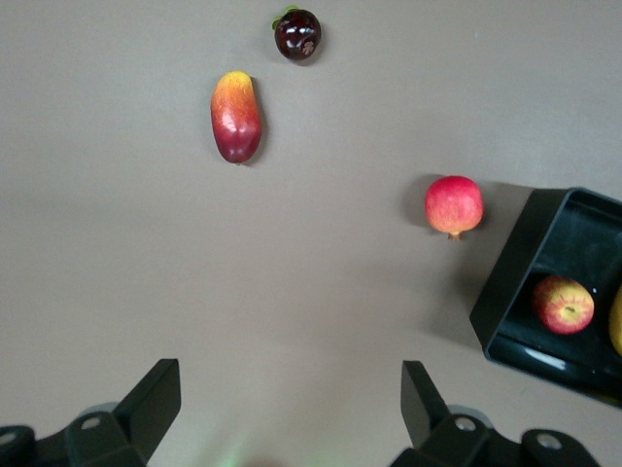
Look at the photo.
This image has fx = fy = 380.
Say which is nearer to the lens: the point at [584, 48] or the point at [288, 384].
the point at [584, 48]

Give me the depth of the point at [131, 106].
22.2 in

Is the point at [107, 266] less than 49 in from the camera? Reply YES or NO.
YES

